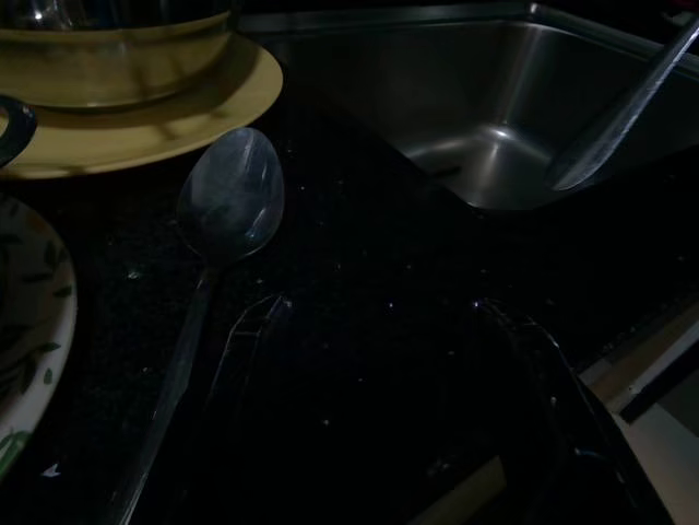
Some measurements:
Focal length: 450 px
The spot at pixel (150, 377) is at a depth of 13.8 cm.
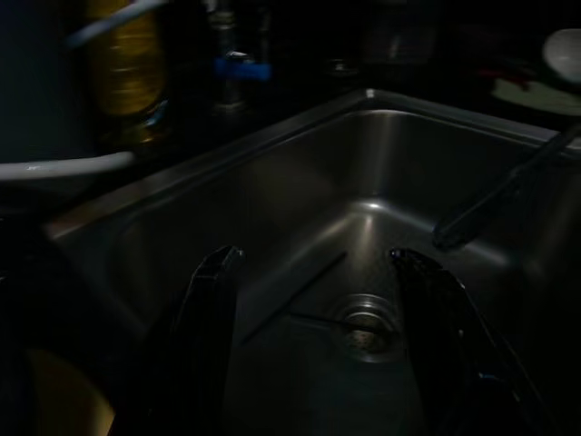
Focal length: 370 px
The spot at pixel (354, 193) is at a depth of 63.3 cm.
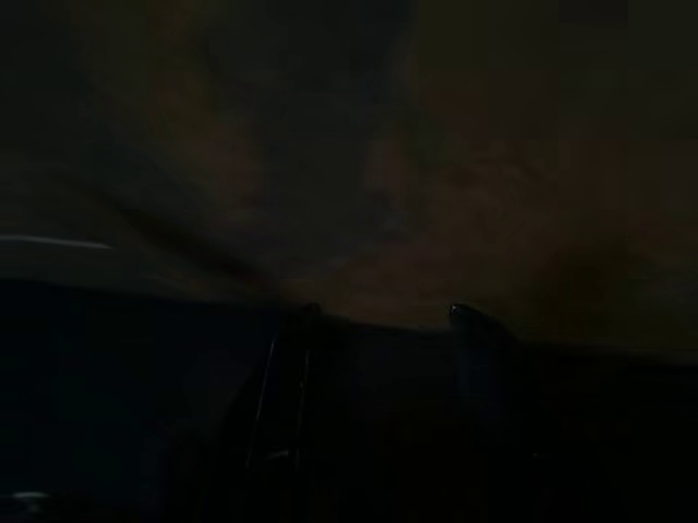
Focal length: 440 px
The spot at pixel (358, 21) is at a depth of 13.6 cm.
